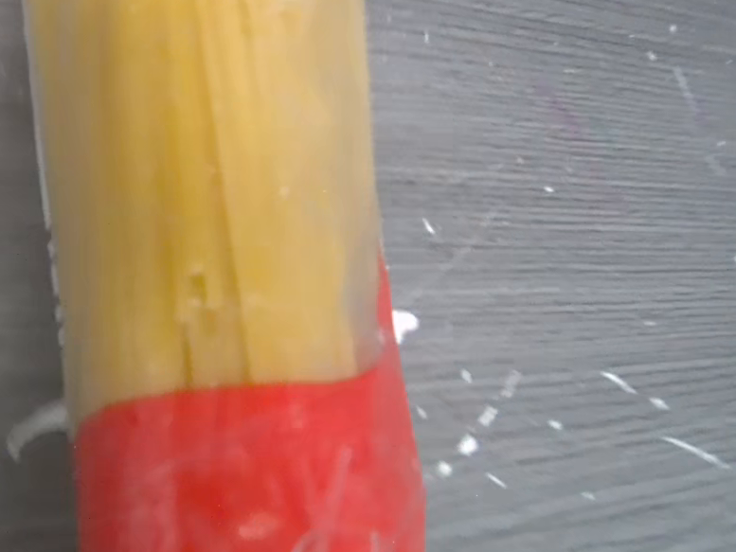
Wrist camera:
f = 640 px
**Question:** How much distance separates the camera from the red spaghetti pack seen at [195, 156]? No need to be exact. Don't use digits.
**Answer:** seven centimetres

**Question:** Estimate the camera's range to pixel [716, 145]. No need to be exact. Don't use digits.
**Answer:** twenty-one centimetres

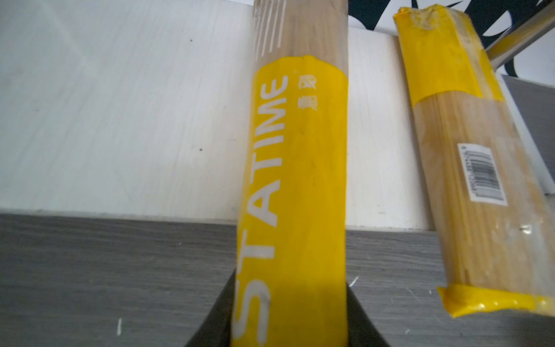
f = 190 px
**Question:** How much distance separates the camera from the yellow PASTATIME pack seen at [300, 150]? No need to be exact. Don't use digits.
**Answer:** eight centimetres

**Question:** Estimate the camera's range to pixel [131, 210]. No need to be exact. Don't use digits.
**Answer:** eleven centimetres

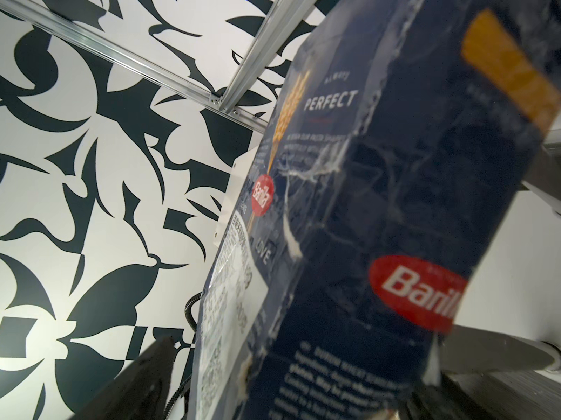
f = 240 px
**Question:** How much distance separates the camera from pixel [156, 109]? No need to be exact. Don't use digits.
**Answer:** sixty-five centimetres

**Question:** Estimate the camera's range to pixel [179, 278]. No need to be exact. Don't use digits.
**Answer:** sixty-seven centimetres

